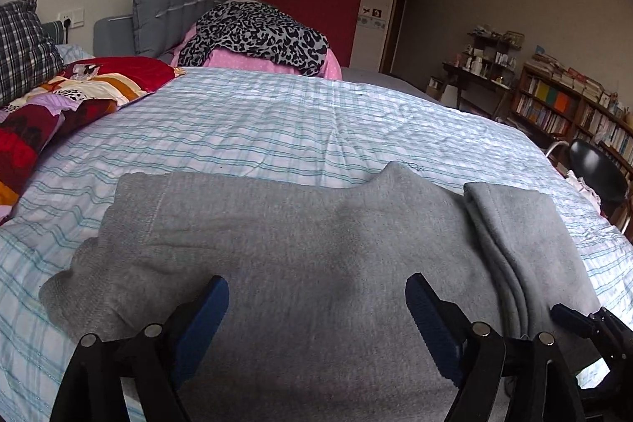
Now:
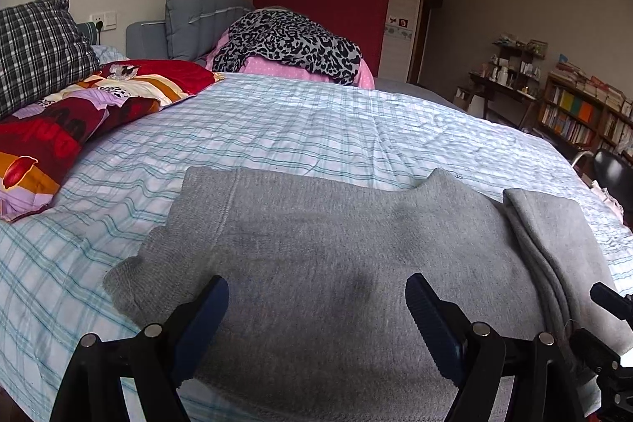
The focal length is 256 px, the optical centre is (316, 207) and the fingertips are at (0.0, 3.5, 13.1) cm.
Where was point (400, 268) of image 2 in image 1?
[328, 279]
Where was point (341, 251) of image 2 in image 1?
[263, 260]
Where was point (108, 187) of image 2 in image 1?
[61, 195]
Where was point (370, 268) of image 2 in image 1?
[290, 281]
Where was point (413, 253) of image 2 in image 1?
[348, 260]
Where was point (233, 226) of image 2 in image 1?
[157, 236]
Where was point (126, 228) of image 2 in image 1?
[73, 237]
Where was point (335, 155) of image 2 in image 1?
[285, 150]
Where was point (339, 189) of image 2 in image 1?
[276, 189]
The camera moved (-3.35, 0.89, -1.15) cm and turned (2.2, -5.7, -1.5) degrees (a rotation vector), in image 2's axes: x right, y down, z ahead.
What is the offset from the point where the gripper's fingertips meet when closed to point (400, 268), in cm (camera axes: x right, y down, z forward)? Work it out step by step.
Match in image 1: (328, 279)
Lens distortion: too large to triangulate
Depth ≈ 17.3 cm
Right of the camera ≈ 6.0 cm
Down from the camera ≈ 4.4 cm
From the fingertips = (right, down, depth) - fingertips = (6.0, 4.4, 17.3) - (0.0, 3.5, 13.1) = (6.0, 0.9, 4.2) cm
Between the fingers? no
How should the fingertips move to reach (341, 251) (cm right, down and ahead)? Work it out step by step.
Match in image 1: (263, 260)
Lens distortion: small
Without the rotation = (263, 260) rotated by (-2.2, 5.7, 1.5) degrees = (287, 268)
Disparity in x = 287 - 341 = -54 px
Pixels from centre = 287 - 316 = -29 px
Depth = (focal length · move right - pixels from centre · move ahead) / disparity = (256 · (-3.35) - (-29) · (-1.15)) / (-54) = (-857.6 - 33.35) / (-54) = -890.95 / (-54) = 16.5 cm
Right of the camera = (x - centre x) · depth / focal length = (341 - 316) · 16.5 / 256 = 1.6 cm
Down from the camera = (y - centre y) · depth / focal length = (251 - 207) · 16.5 / 256 = 2.8 cm
From the fingertips = (right, down, depth) - fingertips = (1.6, 2.8, 16.5) - (0.0, 3.5, 13.1) = (1.6, -0.7, 3.4) cm
Between the fingers? no
